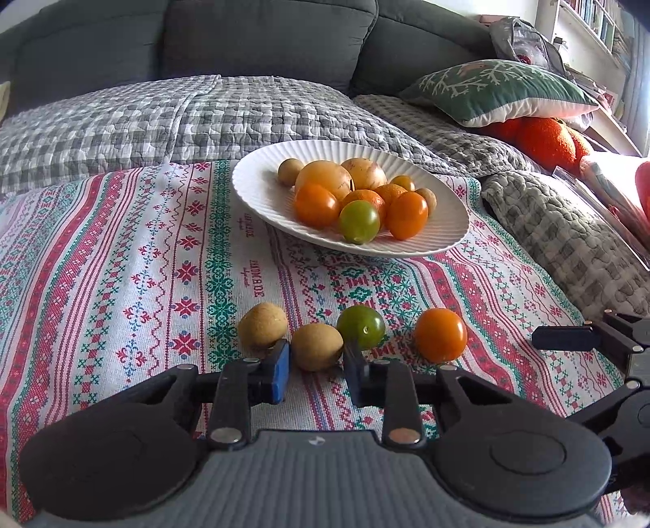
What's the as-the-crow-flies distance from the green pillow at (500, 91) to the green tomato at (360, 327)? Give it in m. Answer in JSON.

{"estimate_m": 0.522}

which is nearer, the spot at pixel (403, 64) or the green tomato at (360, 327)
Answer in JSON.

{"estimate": "green tomato at (360, 327)"}

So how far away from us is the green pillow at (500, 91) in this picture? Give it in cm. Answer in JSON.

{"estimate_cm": 38.8}

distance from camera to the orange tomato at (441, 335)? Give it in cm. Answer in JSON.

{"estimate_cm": 16.3}

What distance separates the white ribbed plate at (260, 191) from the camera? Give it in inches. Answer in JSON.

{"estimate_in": 9.4}

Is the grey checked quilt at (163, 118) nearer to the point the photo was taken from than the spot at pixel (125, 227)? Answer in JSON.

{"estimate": false}

